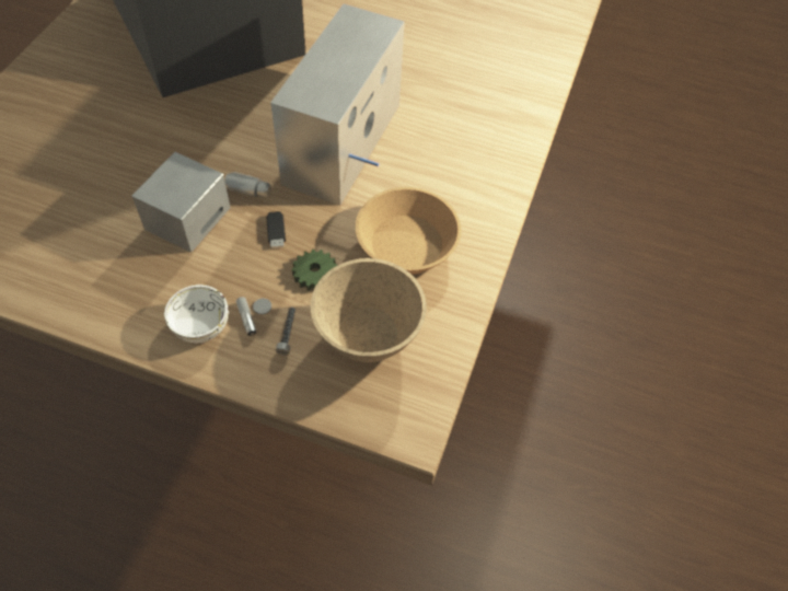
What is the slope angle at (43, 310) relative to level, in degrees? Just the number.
0

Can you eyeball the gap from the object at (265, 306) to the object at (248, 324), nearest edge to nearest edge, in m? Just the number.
0.005

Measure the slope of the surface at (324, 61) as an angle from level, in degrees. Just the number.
0

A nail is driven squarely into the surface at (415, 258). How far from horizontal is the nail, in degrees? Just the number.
90

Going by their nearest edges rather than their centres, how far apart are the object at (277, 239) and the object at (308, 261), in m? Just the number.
0.024

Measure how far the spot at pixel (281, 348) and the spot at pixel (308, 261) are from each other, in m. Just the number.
0.114

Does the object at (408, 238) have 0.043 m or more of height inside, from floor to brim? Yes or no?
no

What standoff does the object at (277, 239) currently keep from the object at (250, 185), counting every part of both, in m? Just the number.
0.023

